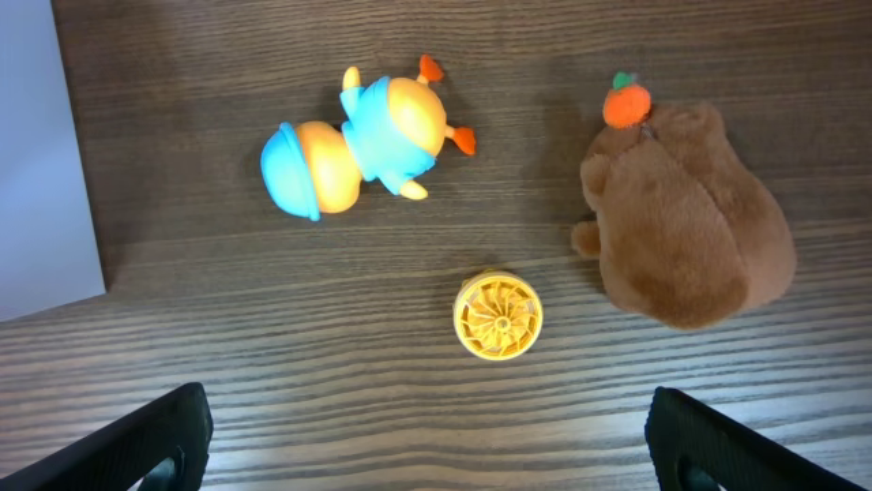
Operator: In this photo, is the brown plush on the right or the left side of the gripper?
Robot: right
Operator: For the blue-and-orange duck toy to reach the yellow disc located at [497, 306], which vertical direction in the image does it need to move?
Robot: down
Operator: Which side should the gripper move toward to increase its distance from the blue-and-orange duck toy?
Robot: right
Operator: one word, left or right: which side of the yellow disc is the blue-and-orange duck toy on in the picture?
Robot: left
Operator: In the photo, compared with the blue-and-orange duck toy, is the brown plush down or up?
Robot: down
